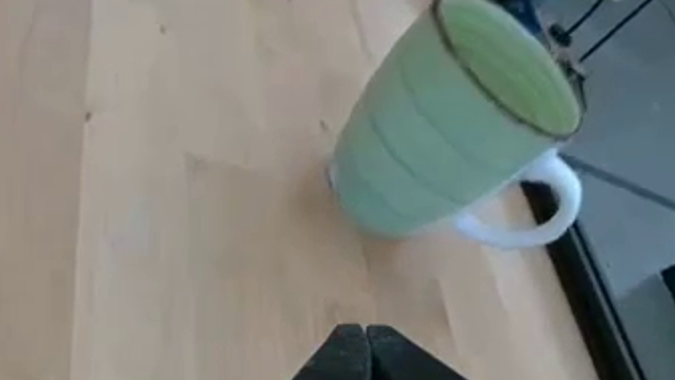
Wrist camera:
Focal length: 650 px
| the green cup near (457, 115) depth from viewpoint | 27.3cm |
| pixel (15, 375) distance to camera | 19.5cm |
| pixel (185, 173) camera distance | 28.9cm |
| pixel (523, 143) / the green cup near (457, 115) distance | 2.9cm |
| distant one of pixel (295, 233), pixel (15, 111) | pixel (295, 233) |
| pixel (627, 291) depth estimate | 230.7cm |
